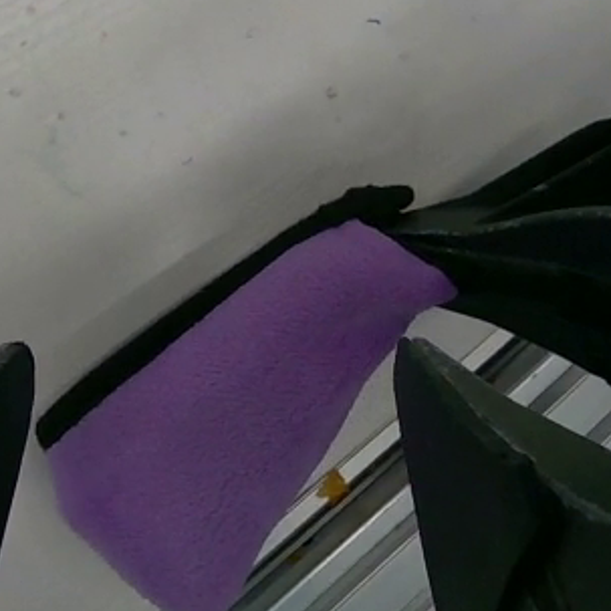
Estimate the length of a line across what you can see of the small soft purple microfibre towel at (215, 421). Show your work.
True size ≈ 12.5 cm
Endpoints: (113, 564), (360, 221)
Size in pixels = √((360 − 113)² + (564 − 221)²) = 423 px
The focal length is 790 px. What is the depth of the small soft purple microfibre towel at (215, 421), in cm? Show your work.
Depth = focal length × true size ÷ size in pixels = 790 × 12.5 ÷ 423 = 23.3 cm
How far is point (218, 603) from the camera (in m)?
0.235
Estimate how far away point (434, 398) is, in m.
0.119
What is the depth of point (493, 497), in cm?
9.2
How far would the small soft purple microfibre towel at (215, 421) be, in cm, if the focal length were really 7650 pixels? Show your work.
Depth = focal length × true size ÷ size in pixels = 7650 × 12.5 ÷ 423 = 226.1 cm
